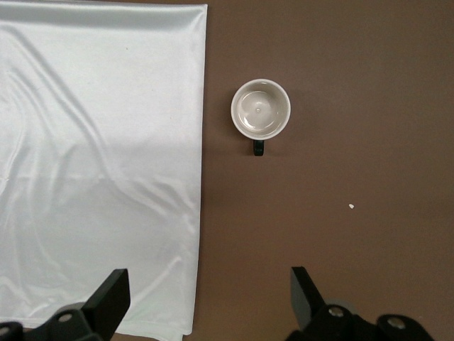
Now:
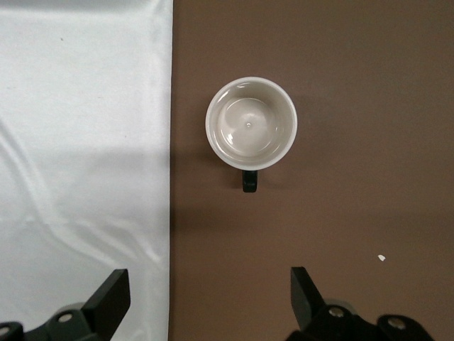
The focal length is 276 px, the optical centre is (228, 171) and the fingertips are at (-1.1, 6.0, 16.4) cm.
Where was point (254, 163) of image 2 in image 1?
[262, 135]
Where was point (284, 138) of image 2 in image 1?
[282, 119]
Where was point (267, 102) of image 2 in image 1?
[271, 94]
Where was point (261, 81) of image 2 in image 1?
[268, 82]
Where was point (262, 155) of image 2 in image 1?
[267, 130]
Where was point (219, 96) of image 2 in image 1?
[240, 91]
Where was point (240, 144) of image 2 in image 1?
[252, 123]
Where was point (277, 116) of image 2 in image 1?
[278, 104]
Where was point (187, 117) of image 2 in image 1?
[215, 104]
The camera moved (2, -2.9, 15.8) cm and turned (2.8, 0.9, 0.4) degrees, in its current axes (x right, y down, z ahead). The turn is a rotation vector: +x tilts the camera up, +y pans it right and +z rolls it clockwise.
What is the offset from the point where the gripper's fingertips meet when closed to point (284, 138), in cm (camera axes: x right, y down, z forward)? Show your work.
In image 1: (282, 119)
Lens distortion: small
With the camera's turn undone = (282, 119) rotated by (-2.8, -0.9, -0.4) degrees = (277, 133)
Shift in x = 277 - 284 = -7 px, too small to triangulate
Depth ≈ 30.7 cm
Right of the camera = (x - centre x) × depth / focal length = (284 - 228) × 30.7 / 276 = 6.2 cm
Down from the camera = (y - centre y) × depth / focal length = (138 - 171) × 30.7 / 276 = -3.7 cm
From the fingertips = (right, down, depth) - fingertips = (6.2, -3.7, 30.7) - (-1.1, 6.0, 16.4) = (7.3, -9.7, 14.3) cm
If I closed now, would that point be between the fingertips? no
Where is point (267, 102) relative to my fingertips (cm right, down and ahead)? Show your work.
In image 1: (271, 94)
Lens distortion: small
With the camera's turn undone = (271, 94) rotated by (-2.8, -0.9, -0.4) degrees = (266, 108)
Shift in y = 108 - 102 = 6 px, too small to triangulate
Depth ≈ 34.9 cm
Right of the camera = (x - centre x) × depth / focal length = (267 - 228) × 34.9 / 276 = 4.9 cm
Down from the camera = (y - centre y) × depth / focal length = (102 - 171) × 34.9 / 276 = -8.7 cm
From the fingertips = (right, down, depth) - fingertips = (4.9, -8.7, 34.9) - (-1.1, 6.0, 16.4) = (6.0, -14.7, 18.5) cm
If I closed now, would that point be between the fingertips? no
